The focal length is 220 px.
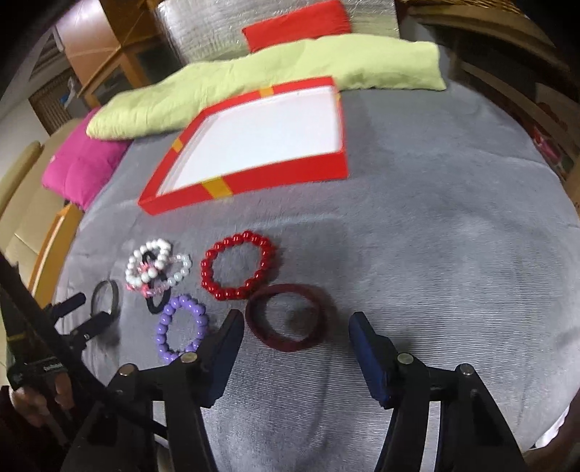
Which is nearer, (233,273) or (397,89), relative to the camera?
(233,273)

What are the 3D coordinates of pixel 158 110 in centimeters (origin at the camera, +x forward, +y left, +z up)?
(34.7, 30.2, 32.3)

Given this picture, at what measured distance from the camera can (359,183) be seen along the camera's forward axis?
18.8cm

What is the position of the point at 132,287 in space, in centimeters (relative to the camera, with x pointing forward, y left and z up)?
(19.3, 17.4, -3.4)

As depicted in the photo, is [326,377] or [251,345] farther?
[251,345]

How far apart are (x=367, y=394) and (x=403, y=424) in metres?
0.080

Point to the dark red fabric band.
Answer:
(288, 317)

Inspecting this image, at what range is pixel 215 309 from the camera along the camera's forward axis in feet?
0.524

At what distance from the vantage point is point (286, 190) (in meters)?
0.203

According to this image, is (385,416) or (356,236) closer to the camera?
(385,416)

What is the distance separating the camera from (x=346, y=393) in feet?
0.370

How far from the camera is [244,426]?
114 mm

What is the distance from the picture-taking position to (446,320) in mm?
114

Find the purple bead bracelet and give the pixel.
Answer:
(183, 328)

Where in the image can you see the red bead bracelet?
(237, 267)

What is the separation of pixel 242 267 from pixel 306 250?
0.169ft

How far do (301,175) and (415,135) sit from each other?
0.161m

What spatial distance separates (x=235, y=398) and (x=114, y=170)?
671 mm

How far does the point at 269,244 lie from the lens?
17.1 cm

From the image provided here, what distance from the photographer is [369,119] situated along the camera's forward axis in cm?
24.8
